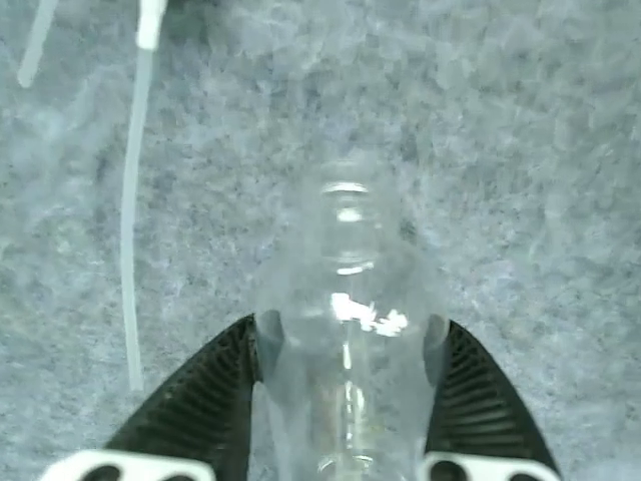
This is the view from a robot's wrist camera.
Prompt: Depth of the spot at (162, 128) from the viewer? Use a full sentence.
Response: The spot at (162, 128) appears at a camera distance of 12 cm.

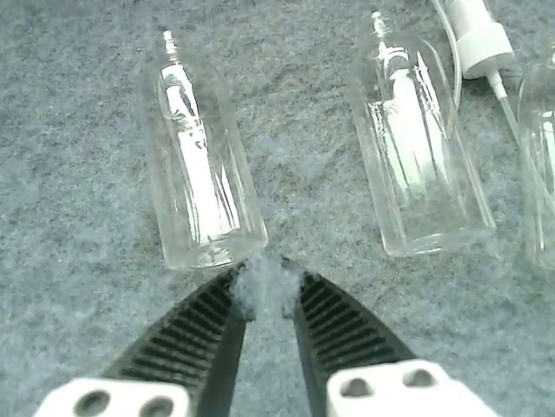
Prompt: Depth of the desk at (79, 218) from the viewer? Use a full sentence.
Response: The desk at (79, 218) appears at a camera distance of 19 cm.

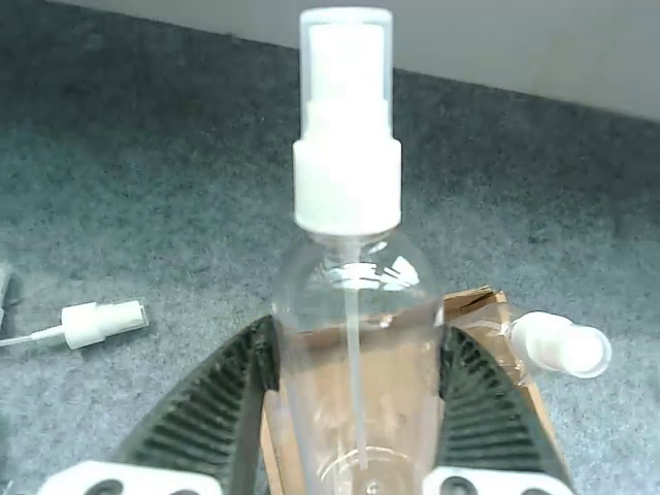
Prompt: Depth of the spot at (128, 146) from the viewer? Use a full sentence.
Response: The spot at (128, 146) appears at a camera distance of 31 cm.

